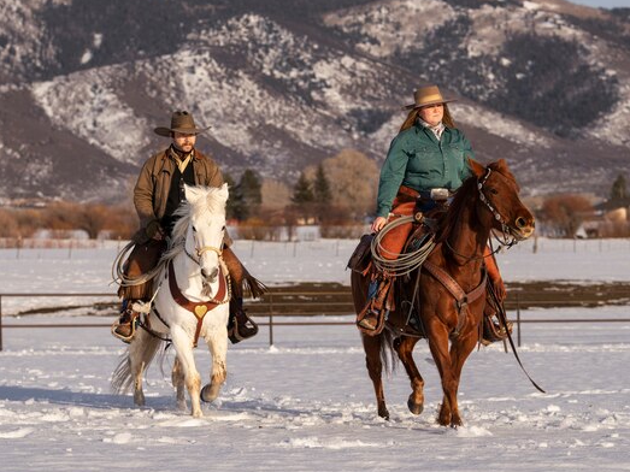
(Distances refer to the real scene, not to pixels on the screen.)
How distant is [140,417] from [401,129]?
3.69 metres

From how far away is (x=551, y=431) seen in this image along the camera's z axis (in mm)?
12125

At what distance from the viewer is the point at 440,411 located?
12.4 meters

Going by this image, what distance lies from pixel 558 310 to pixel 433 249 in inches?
1242

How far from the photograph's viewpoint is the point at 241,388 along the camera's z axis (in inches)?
709

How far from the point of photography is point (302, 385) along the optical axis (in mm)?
19343

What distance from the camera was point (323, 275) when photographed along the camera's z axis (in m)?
63.3

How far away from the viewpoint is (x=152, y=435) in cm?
1192

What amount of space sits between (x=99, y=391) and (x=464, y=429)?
7.29 metres

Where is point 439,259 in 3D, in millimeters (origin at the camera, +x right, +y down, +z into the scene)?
(1075, 204, 12219)

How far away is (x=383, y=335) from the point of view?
13.5 m

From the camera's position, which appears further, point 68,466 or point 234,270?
point 234,270

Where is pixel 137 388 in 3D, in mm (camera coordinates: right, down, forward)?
(-1842, 1586, 14670)

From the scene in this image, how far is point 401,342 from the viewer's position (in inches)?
526

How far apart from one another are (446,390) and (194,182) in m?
3.48

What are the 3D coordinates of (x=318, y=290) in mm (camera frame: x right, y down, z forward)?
(130, 1973, 50749)

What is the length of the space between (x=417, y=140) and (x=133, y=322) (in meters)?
3.34

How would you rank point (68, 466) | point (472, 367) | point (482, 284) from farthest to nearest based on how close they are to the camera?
point (472, 367), point (482, 284), point (68, 466)

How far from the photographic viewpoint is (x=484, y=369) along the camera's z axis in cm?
2266

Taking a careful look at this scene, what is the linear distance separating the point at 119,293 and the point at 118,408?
150 cm

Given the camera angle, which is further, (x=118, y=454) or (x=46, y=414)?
(x=46, y=414)

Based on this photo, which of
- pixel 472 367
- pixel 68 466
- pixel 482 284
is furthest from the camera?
pixel 472 367

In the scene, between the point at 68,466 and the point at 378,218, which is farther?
the point at 378,218
